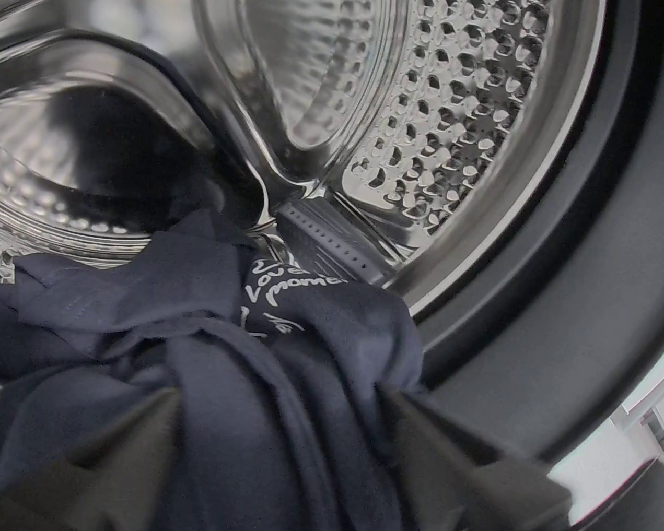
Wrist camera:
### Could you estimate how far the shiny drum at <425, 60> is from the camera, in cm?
About 22.1 cm

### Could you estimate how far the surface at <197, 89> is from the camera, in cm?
About 16.6 cm

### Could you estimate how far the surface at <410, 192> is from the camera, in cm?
About 25.9 cm

